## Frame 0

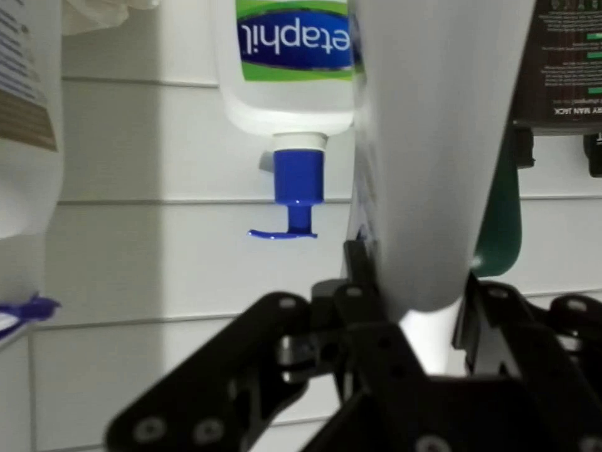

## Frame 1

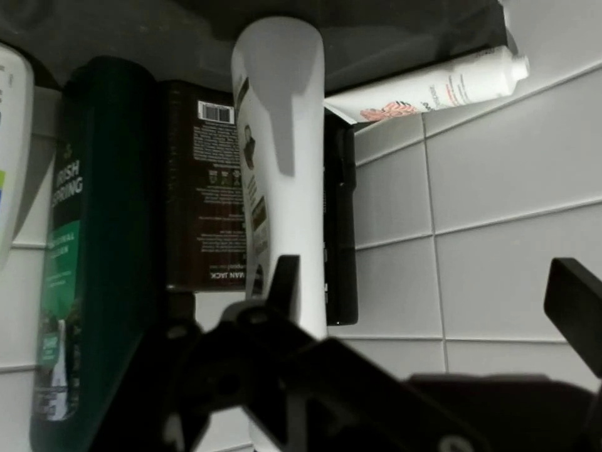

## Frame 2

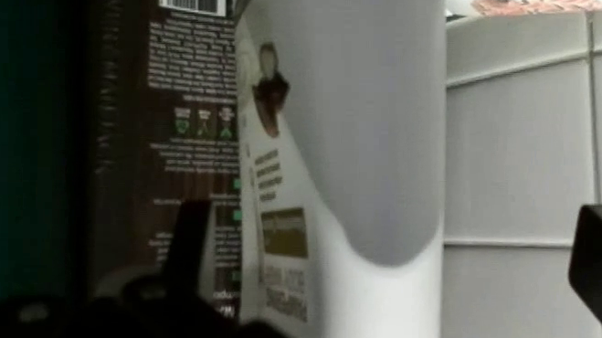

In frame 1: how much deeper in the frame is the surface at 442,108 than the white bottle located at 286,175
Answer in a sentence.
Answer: Seen from the camera, the surface at 442,108 lies further off than the white bottle located at 286,175 by about 6 centimeters.
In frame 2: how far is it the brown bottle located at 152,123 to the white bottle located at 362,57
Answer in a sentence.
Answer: Measured point to point, the brown bottle located at 152,123 and the white bottle located at 362,57 are 10 centimeters apart.
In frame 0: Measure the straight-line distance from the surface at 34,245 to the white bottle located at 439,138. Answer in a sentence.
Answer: The surface at 34,245 and the white bottle located at 439,138 are 13 centimeters apart.
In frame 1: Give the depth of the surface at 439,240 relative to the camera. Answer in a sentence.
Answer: In camera coordinates, the surface at 439,240 has a depth of 32 centimeters.
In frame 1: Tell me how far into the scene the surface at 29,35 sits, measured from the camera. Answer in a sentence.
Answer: The distance between the lens and the surface at 29,35 is 26 centimeters.
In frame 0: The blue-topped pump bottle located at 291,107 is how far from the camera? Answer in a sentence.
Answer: The z-distance from the camera to the blue-topped pump bottle located at 291,107 is 25 centimeters.
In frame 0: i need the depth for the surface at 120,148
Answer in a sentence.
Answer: The camera's distance to the surface at 120,148 comes out to 29 centimeters.
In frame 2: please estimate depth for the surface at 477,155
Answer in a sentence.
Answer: Looking through the camera, the surface at 477,155 is about 29 centimeters away.
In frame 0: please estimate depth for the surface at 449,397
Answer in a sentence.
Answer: From where the picture was taken, the surface at 449,397 is about 9 centimeters away.
